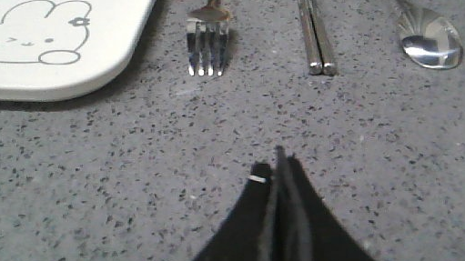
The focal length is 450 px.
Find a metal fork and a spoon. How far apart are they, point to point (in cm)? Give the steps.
Metal fork: pixel (209, 21), depth ≈ 24.3 cm
Spoon: pixel (413, 15), depth ≈ 29.4 cm
Gap across the image ≈ 12.7 cm
Depth gap = 29.4 - 24.3 = 5.1 cm
Total distance = sqrt(gap across the image^2 + depth gap^2) = sqrt(12.7^2 + 5.1^2) = 13.7 cm
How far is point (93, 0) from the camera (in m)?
0.289
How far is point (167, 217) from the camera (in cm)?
16.1
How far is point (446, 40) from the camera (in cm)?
27.2
